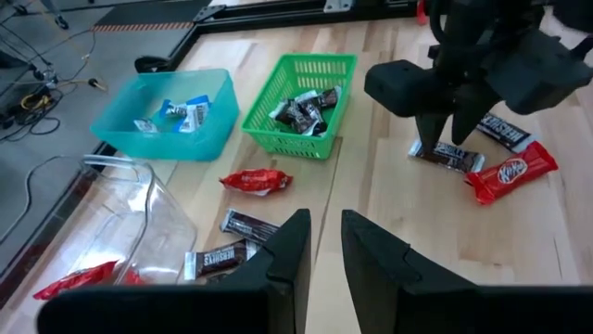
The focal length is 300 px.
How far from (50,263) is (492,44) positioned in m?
0.53

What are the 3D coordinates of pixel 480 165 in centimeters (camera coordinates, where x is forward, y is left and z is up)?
(31.9, -19.4, 0.4)

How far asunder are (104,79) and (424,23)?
273.2 centimetres

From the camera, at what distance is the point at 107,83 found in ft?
7.92

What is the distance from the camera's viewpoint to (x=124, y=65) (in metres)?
2.53

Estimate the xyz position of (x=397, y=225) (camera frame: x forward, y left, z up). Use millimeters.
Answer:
(306, -100, -57)

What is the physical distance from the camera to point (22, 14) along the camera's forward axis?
11.829 feet

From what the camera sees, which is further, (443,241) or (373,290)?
(443,241)

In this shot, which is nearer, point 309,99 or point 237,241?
point 237,241

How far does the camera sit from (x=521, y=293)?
0.04 meters

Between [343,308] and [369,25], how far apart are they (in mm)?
468

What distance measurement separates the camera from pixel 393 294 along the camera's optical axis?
2.45 inches

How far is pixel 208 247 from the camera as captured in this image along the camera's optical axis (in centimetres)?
33.9

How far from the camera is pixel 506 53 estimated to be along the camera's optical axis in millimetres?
225

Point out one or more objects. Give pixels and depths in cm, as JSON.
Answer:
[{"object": "green basket", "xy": [301, 106], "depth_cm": 40.9}]

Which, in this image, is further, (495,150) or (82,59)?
(82,59)

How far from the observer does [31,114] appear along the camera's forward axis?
2.38m

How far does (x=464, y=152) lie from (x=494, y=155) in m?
0.03
